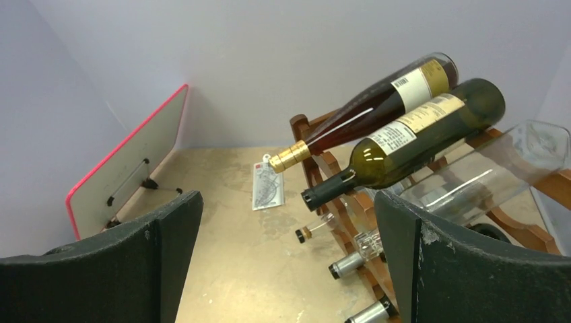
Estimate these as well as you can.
how much further forward from fingertips to the wine rack at <357, 202>
Answer: Something like 10.9 centimeters.
The wine bottle at <427, 77>: left or right of the hand?
Answer: From what I can see, right.
Estimate how far from the lens the wine bottle at <427, 77> is.
Answer: 43.6 centimeters from the camera.
How far do I shift left or right to line up with the wine rack at <357, 202>?
Answer: Roughly 8.4 centimeters right.
